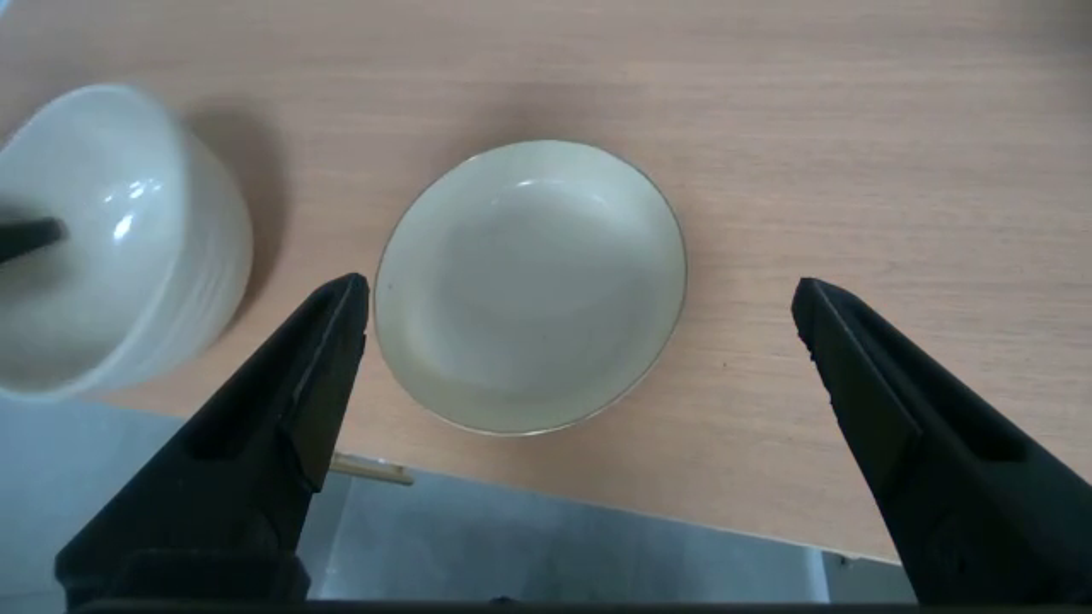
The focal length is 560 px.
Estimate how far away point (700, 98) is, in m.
0.28
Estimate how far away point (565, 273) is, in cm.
27.0
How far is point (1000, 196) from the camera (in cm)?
23.6
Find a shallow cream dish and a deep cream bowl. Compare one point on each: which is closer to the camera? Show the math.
Shallow cream dish: at (531, 285), depth ≈ 27.3 cm
Deep cream bowl: at (111, 231), depth ≈ 32.6 cm
Compare the depths: 27.3 < 32.6
Answer: shallow cream dish
